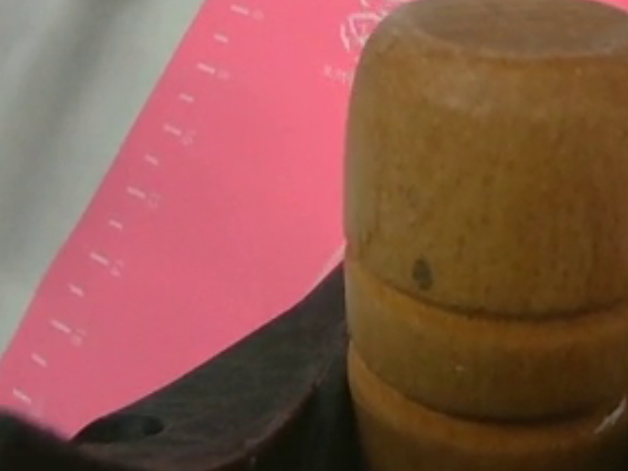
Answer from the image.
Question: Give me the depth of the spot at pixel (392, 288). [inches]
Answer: 2.9 inches

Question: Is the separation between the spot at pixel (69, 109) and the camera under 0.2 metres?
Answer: no

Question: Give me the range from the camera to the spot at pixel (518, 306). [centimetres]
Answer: 6.8 centimetres

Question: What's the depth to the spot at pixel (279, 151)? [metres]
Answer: 0.254 metres

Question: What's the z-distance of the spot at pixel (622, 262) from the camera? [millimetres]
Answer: 67 millimetres

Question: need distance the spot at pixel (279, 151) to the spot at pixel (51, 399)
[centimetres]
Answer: 8.3 centimetres

